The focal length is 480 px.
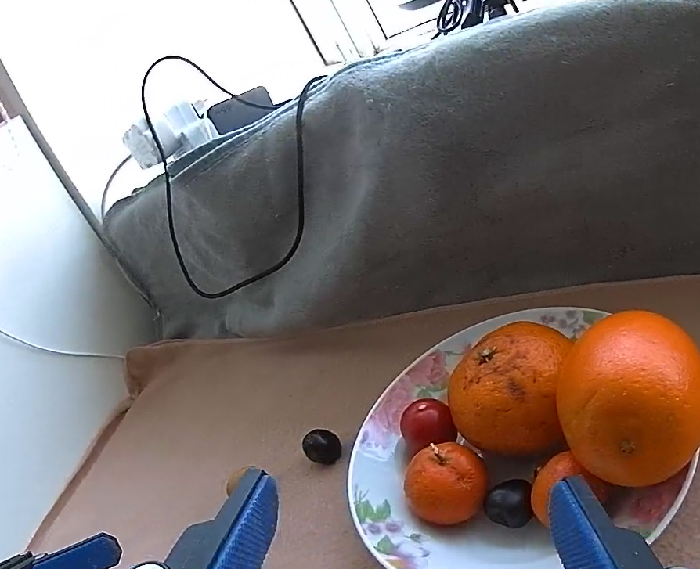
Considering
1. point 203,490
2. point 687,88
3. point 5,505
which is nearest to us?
point 687,88

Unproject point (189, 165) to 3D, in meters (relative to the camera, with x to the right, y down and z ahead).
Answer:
(-0.132, -0.100, 0.375)

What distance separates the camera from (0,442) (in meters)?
0.41

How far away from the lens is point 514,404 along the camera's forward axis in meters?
0.20

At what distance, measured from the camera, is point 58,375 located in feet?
1.59

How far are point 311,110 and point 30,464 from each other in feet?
1.54

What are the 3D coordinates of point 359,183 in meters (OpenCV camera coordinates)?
(0.005, -0.066, 0.312)

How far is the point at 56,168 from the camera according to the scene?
1.676 ft

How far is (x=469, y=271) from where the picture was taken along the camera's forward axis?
31.9cm

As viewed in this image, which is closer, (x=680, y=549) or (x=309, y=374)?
(x=680, y=549)

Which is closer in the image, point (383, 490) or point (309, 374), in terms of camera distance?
point (383, 490)

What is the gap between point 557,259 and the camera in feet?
0.95

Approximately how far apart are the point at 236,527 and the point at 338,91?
0.894ft

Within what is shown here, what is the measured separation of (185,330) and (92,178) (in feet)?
0.76

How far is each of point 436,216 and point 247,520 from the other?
235 mm

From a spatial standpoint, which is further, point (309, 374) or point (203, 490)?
point (309, 374)

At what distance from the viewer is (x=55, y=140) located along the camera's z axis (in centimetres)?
50.3

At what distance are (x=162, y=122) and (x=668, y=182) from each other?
1.354 ft

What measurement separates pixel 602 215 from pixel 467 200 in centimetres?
8.2

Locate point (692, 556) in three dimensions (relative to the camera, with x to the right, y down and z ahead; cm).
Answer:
(13.7, 10.6, 13.5)

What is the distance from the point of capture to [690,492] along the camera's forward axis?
0.16 metres

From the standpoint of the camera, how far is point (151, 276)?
53.8cm

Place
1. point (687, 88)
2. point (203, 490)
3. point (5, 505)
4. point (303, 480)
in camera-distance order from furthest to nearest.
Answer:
point (5, 505)
point (203, 490)
point (303, 480)
point (687, 88)
